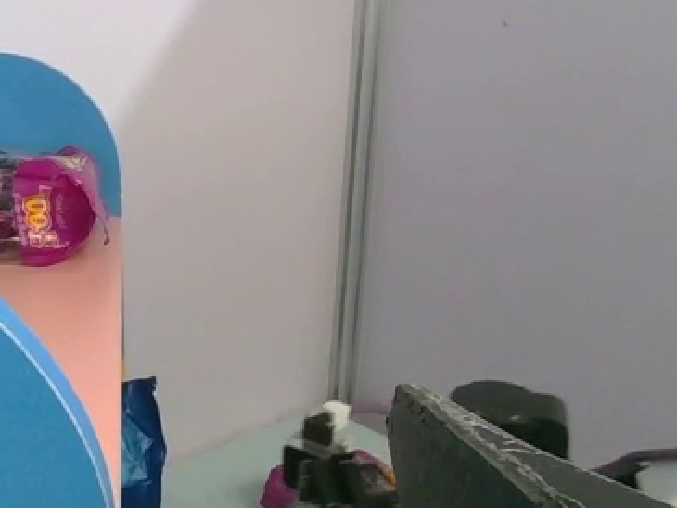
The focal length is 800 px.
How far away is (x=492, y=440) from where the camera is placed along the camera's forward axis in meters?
0.118

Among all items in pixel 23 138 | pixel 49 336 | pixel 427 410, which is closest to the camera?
pixel 427 410

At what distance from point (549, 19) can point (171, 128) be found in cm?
43.7

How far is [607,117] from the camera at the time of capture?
3.100 feet

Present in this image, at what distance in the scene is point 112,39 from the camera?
0.834 meters

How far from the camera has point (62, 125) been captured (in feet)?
2.056

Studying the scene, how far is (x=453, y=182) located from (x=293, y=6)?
301 mm

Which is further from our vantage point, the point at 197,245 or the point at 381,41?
the point at 381,41

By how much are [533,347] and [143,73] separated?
57.6 cm

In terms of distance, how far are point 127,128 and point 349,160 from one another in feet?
1.248

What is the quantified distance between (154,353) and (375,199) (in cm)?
39.4

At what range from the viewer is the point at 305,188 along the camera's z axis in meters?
1.112

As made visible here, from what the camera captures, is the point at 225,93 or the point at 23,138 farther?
the point at 225,93

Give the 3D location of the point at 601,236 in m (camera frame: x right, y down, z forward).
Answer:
(0.282, -0.017, 0.967)

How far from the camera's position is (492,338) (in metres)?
1.080

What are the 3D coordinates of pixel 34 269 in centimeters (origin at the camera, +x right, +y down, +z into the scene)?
(-20.3, 0.9, 50.8)

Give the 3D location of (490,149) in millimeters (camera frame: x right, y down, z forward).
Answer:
(177, -126, 1042)

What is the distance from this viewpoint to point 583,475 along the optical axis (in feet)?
0.345

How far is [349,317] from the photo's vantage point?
1.222m

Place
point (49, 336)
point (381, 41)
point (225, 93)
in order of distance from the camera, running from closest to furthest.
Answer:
1. point (49, 336)
2. point (225, 93)
3. point (381, 41)

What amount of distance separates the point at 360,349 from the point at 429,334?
0.131 m

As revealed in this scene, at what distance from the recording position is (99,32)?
2.694ft

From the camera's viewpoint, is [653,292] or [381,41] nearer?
[653,292]
